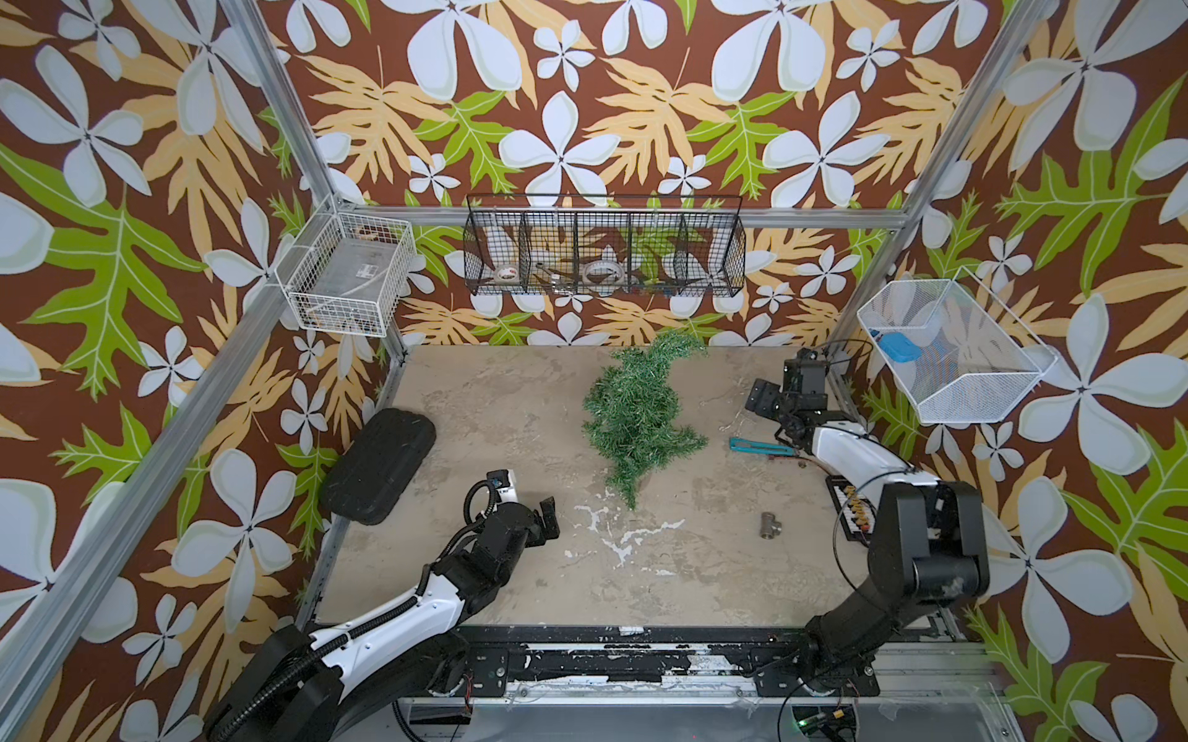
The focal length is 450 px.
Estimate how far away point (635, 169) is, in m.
0.89
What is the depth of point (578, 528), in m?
0.92
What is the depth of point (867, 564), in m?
0.53
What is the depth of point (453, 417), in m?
1.09
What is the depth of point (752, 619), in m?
0.82
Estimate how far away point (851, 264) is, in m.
1.07
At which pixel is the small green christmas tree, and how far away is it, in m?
(633, 407), 0.701 m
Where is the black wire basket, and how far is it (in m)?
(526, 245), 0.984 m
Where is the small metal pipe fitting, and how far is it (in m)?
(770, 527), 0.901 m
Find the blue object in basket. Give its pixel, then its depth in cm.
(897, 345), 87.7 cm
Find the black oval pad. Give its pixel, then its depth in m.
(364, 483), 0.909 m
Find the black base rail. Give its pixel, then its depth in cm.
(783, 661), 76.5 cm
